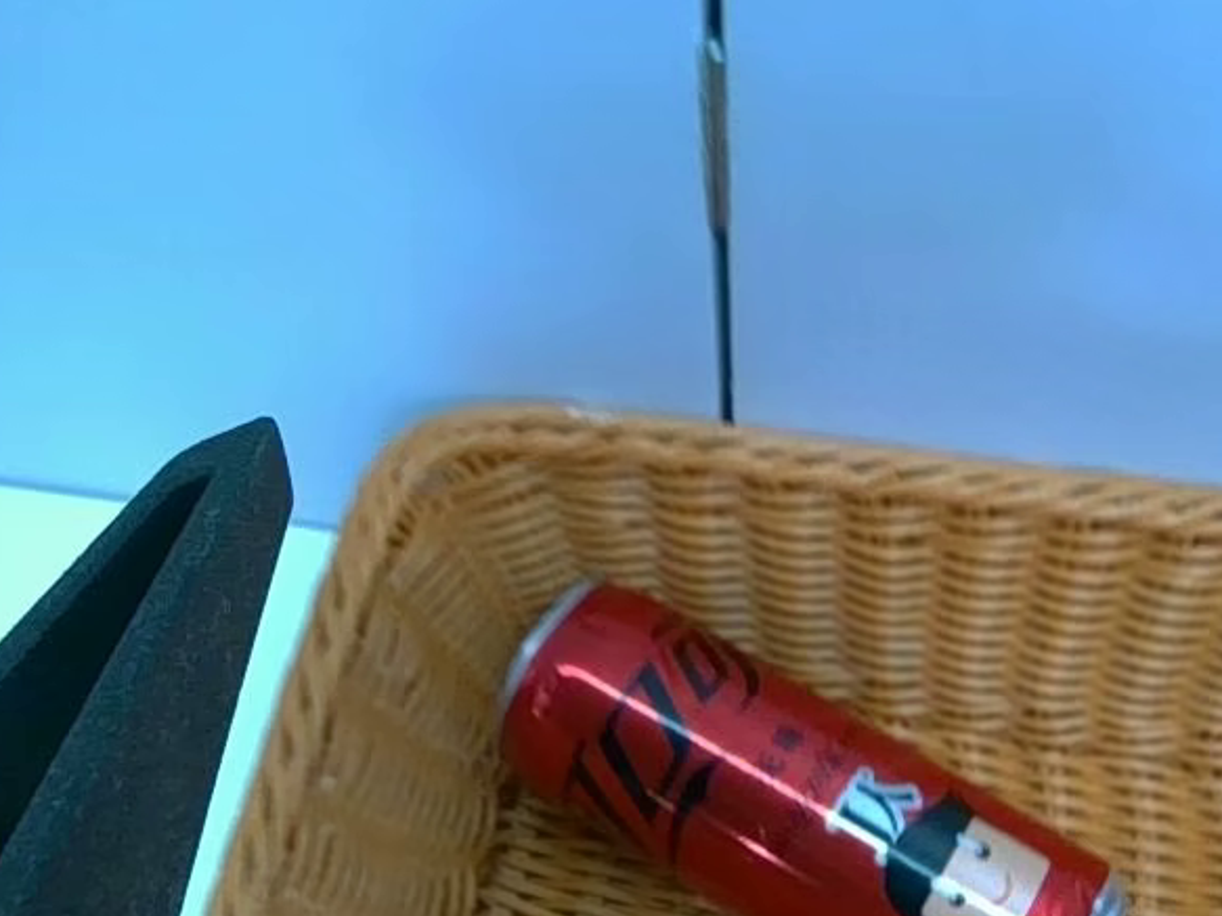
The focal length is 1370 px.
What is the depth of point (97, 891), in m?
0.08
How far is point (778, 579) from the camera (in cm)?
36.3
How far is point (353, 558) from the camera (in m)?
0.33
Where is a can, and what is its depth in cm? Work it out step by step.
Pixel: (826, 833)
Opposite edges: (744, 915), (865, 721)
Apparent size = √((865 - 744)² + (915 - 721)²) = 229 px
Actual size ≈ 5.5 cm
Distance from the camera = focal length × actual size / apparent size = 1370 × 5.5 / 229 = 32.9 cm
